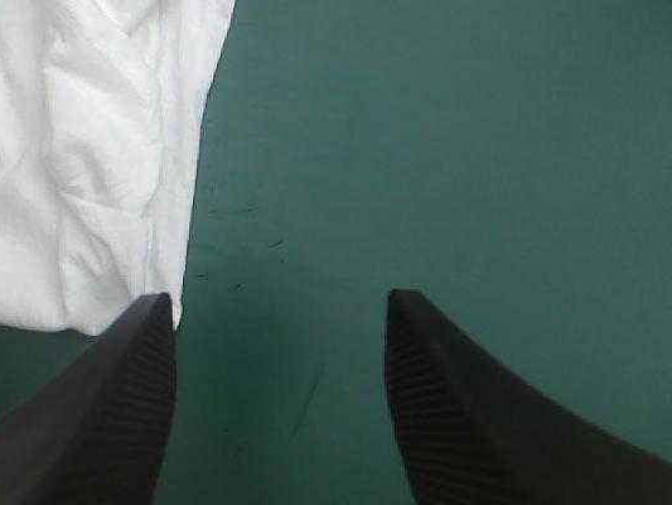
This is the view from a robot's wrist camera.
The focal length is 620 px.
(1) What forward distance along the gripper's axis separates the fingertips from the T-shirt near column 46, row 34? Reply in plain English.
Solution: 235 mm forward.
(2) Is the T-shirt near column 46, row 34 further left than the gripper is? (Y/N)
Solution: Y
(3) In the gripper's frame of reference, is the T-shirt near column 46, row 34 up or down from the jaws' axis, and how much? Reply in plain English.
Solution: Target offset 24 mm up.
